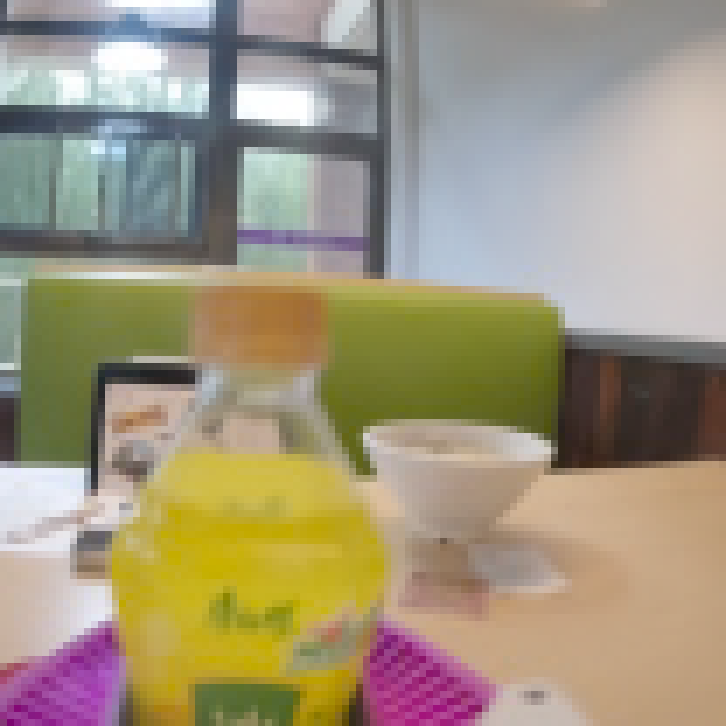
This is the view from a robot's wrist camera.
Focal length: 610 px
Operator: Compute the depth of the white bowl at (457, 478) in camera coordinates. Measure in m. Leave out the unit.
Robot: 0.55
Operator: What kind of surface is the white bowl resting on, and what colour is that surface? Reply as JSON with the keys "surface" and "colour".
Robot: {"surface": "table", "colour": "light tan"}
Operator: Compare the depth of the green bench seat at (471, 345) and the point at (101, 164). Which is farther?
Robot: point at (101, 164)
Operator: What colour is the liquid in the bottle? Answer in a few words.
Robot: Bright yellow
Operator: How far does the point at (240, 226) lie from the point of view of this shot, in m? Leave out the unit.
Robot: 3.22
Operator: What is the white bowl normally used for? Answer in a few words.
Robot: Holding or serving food
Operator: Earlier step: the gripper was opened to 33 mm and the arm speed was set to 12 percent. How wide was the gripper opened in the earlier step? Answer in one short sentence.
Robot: The gripper was opened to 33 mm.
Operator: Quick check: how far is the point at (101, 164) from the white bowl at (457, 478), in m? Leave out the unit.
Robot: 2.98
